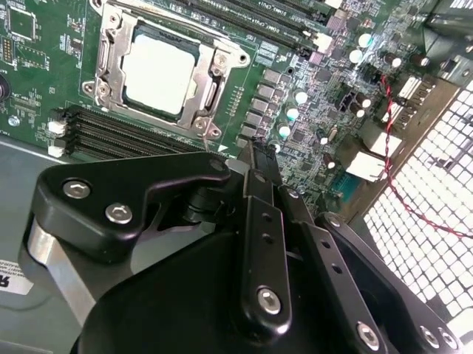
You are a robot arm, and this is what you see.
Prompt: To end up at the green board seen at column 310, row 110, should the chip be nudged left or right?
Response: right

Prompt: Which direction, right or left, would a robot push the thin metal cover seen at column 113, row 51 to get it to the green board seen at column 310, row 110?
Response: right

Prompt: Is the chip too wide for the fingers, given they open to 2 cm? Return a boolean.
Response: True

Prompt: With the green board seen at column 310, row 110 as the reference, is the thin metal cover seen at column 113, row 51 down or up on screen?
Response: up

